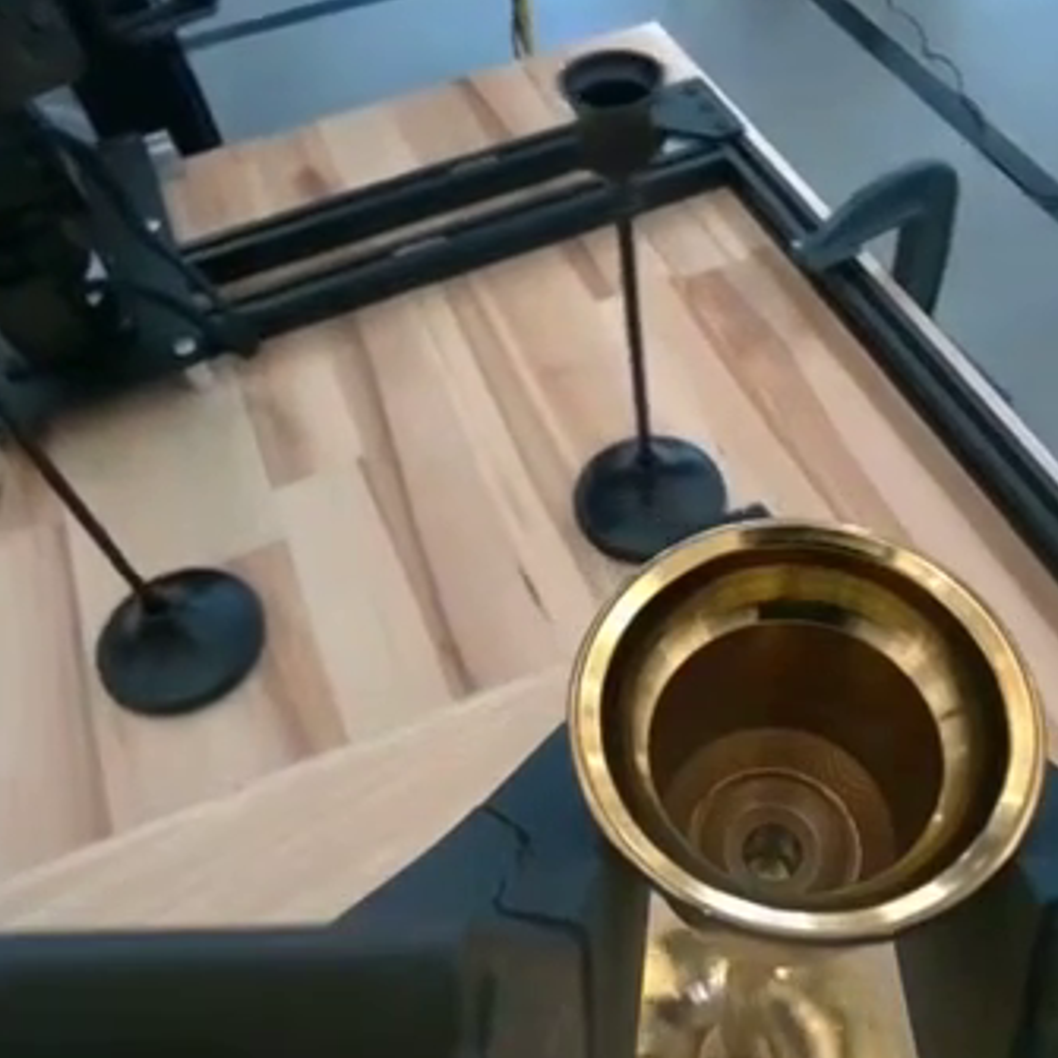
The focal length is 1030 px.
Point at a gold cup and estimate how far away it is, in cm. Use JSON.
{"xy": [803, 705], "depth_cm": 9.5}
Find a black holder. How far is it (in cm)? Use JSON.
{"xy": [649, 487], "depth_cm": 46.8}
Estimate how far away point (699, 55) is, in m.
2.32
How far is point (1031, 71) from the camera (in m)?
2.20
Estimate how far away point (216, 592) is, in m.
0.44
